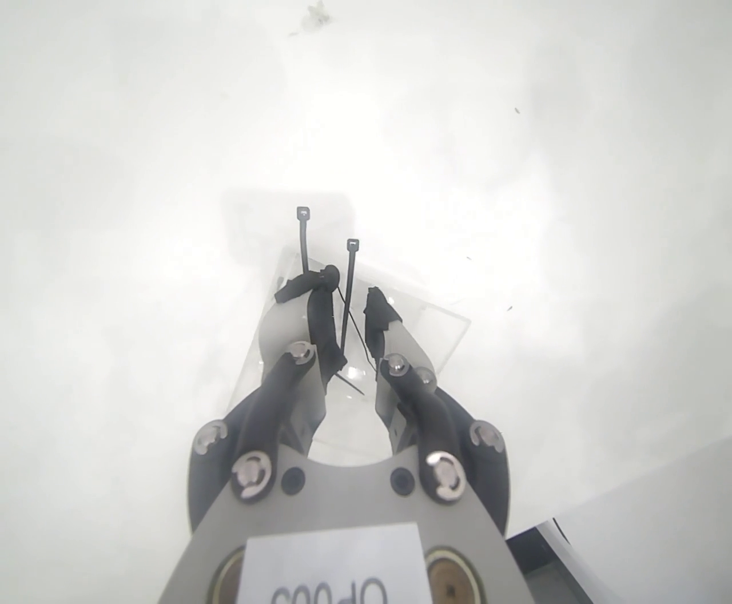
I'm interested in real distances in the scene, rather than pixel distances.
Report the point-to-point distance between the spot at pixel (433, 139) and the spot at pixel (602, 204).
Straight-line distance, the spot at pixel (433, 139) to the spot at pixel (602, 204): 11.4 centimeters.
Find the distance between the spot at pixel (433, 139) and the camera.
The camera sees the spot at pixel (433, 139) at a depth of 13.6 centimeters.
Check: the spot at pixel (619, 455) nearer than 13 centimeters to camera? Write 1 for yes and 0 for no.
0
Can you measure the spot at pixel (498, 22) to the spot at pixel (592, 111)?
The spot at pixel (592, 111) lies at a distance from the spot at pixel (498, 22) of about 7.0 centimeters.
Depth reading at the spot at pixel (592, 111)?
The spot at pixel (592, 111) lies at roughly 13.9 centimeters from the camera.
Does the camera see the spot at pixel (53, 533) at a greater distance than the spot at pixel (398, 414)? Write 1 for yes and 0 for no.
1
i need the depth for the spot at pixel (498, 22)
The spot at pixel (498, 22) appears at a camera distance of 12.3 centimeters.
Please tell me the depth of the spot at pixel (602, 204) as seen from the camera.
The spot at pixel (602, 204) sits 15.5 centimeters from the camera.
